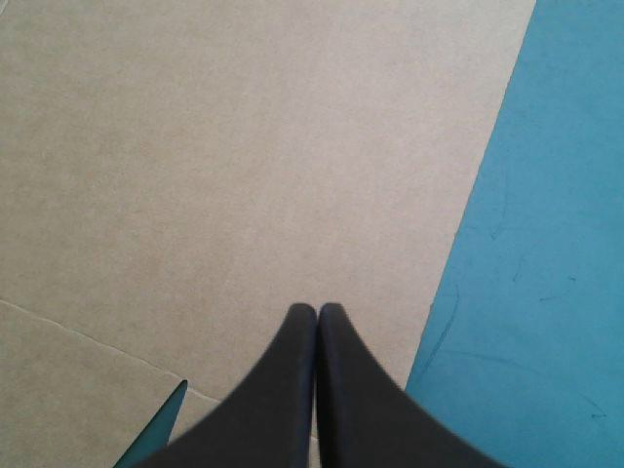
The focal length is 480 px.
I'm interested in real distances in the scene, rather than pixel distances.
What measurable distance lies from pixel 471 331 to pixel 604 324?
6.4 cm

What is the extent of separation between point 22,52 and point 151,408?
0.205 m

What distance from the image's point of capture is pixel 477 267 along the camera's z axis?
24.2 cm

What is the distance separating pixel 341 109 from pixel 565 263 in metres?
0.137

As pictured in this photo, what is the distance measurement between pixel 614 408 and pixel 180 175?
0.241 meters

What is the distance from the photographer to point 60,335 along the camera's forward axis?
24.2 centimetres

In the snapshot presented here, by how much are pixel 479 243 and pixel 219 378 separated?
0.145 meters

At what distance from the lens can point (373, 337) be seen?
0.237m

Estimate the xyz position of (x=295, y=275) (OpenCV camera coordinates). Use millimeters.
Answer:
(-8, 33, 244)

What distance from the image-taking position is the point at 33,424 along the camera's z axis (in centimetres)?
23.5

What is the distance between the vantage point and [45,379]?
0.782 ft

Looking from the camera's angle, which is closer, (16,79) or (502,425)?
(502,425)

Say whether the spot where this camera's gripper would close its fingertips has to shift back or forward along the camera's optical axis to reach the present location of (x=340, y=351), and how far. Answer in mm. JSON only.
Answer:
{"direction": "back", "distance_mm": 29}

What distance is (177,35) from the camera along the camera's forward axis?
27.0 centimetres

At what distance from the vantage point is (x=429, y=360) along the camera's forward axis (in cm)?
23.5

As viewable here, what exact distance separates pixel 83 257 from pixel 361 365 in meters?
0.204

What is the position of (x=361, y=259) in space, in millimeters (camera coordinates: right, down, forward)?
(26, 25, 244)

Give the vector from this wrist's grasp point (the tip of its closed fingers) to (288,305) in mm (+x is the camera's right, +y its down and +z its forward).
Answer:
(-13, 15, 119)

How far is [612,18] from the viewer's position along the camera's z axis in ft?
0.864

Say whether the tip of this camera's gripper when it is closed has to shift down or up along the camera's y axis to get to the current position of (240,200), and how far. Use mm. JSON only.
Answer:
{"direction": "up", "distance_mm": 38}

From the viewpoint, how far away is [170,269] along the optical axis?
24.7 centimetres

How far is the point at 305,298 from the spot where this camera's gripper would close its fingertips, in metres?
0.120

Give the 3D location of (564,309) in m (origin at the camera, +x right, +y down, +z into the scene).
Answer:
(0.123, 0.048, 0.237)
